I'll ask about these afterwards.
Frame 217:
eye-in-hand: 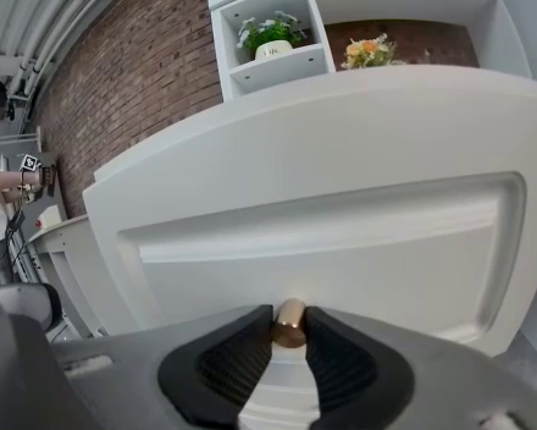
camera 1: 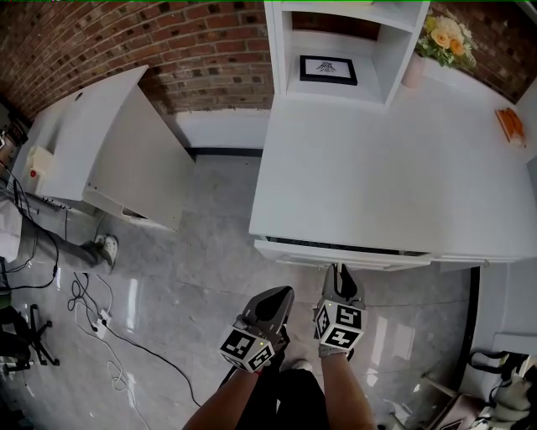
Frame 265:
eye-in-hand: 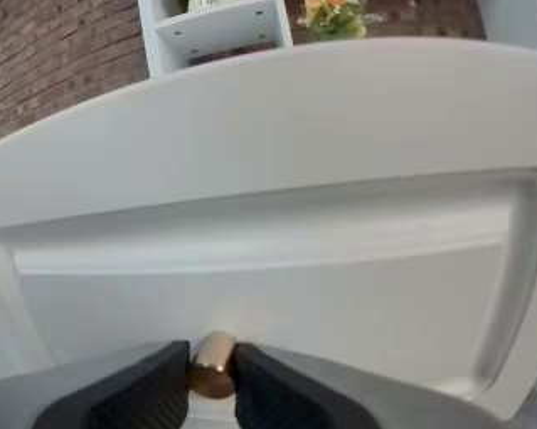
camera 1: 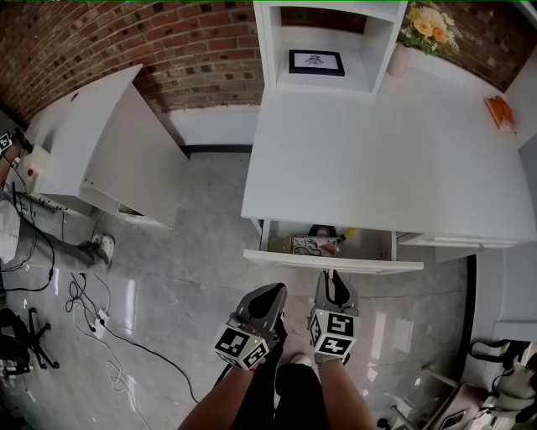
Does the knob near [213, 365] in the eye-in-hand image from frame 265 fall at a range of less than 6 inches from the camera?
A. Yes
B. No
A
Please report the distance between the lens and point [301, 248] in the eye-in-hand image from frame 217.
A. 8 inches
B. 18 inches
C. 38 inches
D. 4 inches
D
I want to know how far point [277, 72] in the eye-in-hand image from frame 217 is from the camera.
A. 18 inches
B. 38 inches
A
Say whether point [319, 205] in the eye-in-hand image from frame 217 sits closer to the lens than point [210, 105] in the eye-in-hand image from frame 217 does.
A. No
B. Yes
B
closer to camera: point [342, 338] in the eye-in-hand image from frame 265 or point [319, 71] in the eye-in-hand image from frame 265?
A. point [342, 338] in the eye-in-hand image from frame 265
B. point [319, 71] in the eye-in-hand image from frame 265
B
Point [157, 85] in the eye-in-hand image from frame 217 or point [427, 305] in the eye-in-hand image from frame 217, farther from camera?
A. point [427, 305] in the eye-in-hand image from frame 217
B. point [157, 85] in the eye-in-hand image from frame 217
B
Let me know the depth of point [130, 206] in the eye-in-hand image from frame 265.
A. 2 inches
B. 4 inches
B
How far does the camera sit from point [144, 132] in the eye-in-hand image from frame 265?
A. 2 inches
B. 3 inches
B
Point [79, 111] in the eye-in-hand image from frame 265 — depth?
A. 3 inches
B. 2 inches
A
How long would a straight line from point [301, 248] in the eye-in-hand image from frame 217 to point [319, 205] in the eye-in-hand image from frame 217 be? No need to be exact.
1 inch
